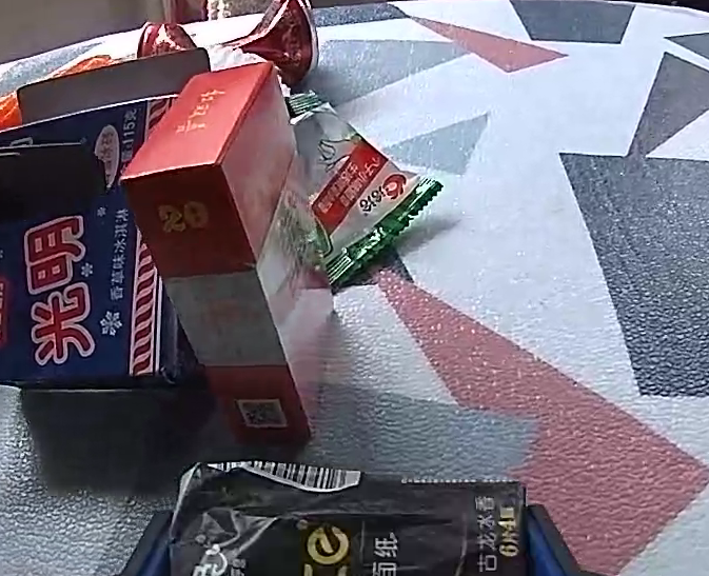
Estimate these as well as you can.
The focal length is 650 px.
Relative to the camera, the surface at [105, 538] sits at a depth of 6.3in.
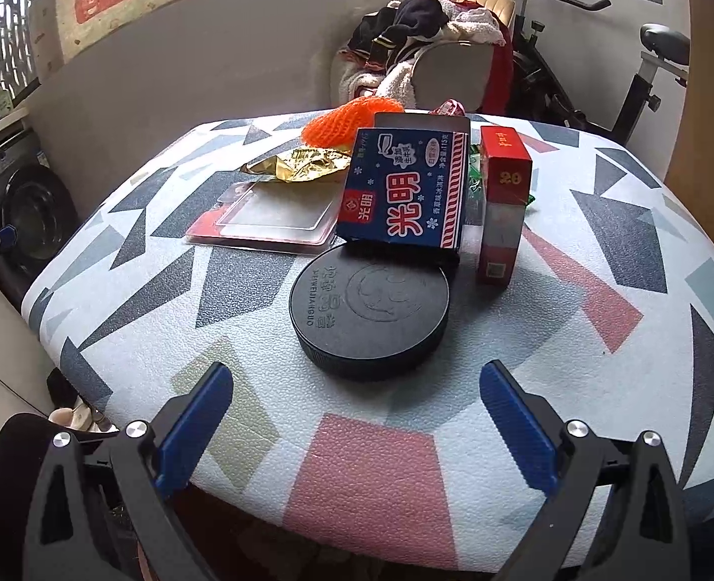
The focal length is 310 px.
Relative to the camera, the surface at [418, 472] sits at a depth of 4.8in.
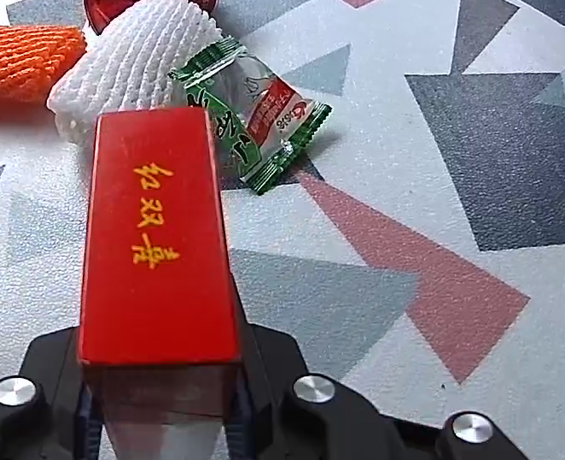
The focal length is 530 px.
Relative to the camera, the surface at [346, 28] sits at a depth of 14.4in.
